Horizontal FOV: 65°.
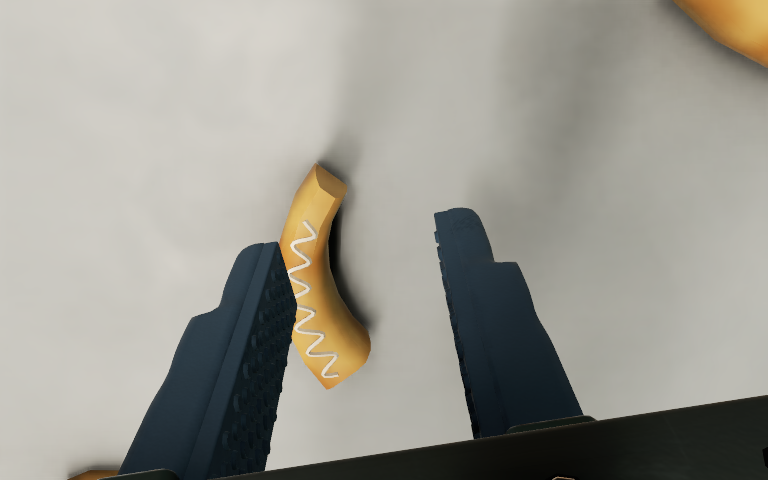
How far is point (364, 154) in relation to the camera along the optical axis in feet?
0.649

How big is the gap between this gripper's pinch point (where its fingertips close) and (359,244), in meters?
0.060

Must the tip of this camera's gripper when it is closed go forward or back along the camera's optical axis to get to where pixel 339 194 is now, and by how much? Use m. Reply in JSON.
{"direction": "forward", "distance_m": 0.033}

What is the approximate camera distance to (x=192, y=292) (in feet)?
0.723

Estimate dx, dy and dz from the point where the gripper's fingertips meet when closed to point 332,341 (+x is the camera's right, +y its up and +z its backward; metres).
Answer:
(-0.012, -0.030, -0.055)

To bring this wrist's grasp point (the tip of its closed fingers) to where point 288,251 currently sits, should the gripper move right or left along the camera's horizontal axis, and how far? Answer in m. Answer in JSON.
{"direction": "left", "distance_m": 0.025}

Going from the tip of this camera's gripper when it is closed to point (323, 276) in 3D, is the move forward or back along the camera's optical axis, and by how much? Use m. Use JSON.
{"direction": "forward", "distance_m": 0.048}

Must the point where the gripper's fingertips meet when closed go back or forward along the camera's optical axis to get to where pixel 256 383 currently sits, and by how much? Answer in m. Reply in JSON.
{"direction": "back", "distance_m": 0.041}

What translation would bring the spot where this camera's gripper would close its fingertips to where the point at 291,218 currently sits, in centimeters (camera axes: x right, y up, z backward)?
(-2.4, 1.2, -3.6)

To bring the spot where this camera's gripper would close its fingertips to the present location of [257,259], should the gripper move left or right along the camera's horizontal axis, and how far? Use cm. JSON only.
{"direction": "left", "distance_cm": 2.4}

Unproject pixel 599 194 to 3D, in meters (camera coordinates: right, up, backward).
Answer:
(0.073, 0.015, -0.206)

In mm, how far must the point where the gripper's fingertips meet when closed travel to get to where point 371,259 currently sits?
63

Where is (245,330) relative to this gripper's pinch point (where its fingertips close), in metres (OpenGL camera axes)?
(-0.021, -0.012, 0.037)

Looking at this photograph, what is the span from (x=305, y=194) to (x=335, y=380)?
0.231 ft

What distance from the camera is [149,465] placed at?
87 mm

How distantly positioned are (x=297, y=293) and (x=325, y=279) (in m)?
0.011

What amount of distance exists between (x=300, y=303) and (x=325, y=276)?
12 mm

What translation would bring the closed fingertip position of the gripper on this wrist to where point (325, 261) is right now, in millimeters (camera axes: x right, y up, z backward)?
(-14, -2, -48)

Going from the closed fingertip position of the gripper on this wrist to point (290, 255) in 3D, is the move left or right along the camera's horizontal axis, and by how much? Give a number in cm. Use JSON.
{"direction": "left", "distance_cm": 2.4}

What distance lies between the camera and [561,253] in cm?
21.6
